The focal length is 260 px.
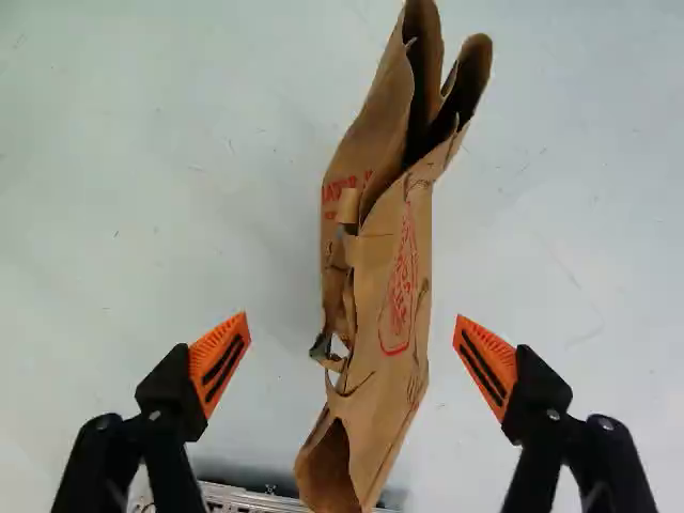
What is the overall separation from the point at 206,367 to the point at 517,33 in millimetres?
608

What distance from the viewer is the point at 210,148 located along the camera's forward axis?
16.43 inches

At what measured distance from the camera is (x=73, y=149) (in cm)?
41.0

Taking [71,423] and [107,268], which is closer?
[107,268]

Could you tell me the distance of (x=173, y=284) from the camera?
0.459 meters

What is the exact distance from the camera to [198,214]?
0.437 m

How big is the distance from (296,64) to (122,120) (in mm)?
297

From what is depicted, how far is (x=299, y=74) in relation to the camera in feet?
1.316

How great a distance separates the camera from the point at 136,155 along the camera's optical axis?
41.6 cm

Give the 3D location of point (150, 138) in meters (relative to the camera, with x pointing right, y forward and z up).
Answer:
(-0.329, 0.412, 0.209)

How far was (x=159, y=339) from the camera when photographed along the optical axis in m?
0.477

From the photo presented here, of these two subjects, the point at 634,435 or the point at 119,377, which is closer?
the point at 119,377

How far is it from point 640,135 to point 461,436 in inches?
26.37

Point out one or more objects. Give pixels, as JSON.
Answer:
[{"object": "bag", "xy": [401, 290]}]

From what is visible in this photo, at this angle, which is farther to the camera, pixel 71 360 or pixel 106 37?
pixel 71 360

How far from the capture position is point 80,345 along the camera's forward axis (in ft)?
1.557

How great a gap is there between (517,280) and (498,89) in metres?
0.332

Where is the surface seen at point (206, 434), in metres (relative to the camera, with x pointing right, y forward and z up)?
(-0.298, 0.520, -0.347)
